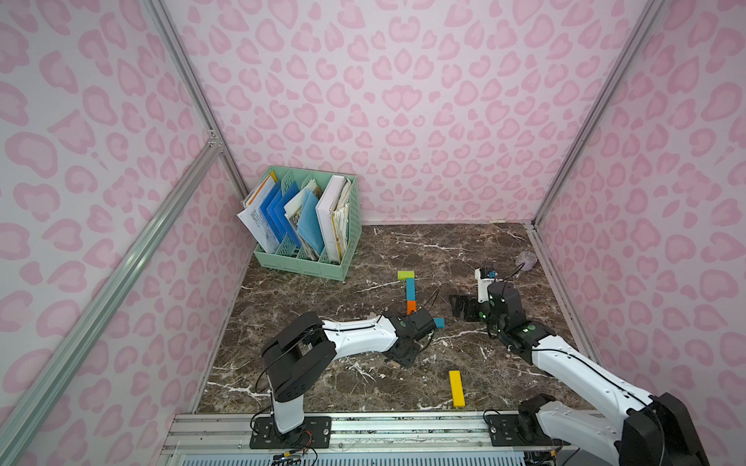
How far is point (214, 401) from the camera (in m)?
0.806
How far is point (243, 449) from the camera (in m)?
0.736
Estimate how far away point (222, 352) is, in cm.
89.7
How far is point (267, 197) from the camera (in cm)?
101.3
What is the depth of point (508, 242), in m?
1.170
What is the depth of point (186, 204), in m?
0.783
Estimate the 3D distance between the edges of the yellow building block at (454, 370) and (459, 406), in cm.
9.3
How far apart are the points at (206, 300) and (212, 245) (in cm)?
17.8
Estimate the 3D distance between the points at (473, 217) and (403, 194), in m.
0.335
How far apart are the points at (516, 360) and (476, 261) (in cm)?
37.2
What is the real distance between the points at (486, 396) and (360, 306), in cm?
46.0
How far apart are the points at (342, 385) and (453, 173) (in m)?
0.817
